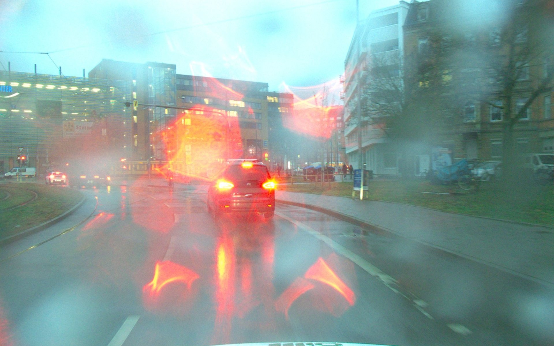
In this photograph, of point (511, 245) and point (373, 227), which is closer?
point (511, 245)

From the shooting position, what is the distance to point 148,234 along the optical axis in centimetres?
1114

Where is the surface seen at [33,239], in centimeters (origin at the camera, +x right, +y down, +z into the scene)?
(-550, 147, 1033)

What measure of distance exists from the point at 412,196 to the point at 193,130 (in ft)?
101

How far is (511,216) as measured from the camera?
1213 centimetres

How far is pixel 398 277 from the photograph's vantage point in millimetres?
6883

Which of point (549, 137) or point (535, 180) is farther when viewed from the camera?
point (549, 137)

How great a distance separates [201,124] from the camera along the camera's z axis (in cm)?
4713

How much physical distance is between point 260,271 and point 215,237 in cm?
155

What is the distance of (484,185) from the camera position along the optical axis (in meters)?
24.5

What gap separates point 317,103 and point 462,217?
1613 centimetres

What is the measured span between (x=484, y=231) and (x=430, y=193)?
11796 millimetres

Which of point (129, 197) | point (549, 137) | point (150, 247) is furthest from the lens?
point (129, 197)

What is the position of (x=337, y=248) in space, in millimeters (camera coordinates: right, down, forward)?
(1124, 1514, 9403)

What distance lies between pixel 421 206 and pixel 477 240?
6.77 m

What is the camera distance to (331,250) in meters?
9.31

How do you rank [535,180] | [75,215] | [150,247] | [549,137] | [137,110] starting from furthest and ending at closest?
[549,137], [137,110], [535,180], [75,215], [150,247]

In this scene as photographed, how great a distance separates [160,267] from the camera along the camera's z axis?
24.2 feet

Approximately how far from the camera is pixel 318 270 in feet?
24.5

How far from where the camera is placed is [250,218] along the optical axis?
43.5 ft

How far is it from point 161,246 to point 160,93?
23.2 metres

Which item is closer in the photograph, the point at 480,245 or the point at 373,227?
the point at 480,245

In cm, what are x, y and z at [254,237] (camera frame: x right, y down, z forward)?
(-77, 183, 1321)
